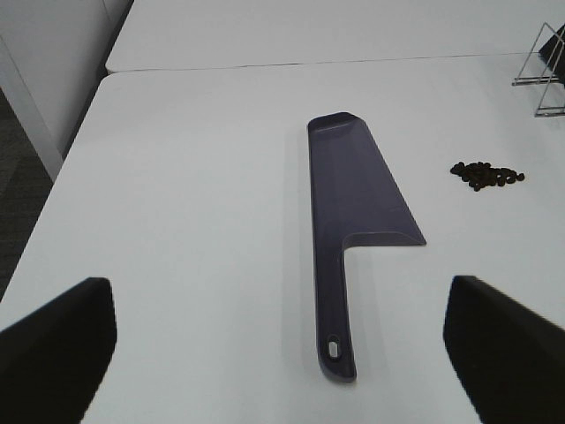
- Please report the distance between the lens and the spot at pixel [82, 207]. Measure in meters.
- 0.493 m.
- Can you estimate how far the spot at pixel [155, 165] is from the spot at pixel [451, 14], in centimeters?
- 58.7 cm.
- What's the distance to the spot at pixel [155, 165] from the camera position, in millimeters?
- 537 mm.
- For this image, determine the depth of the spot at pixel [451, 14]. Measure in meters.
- 0.777 m.
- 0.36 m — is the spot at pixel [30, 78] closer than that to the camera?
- No.
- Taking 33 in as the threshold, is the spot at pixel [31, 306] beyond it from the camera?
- No.
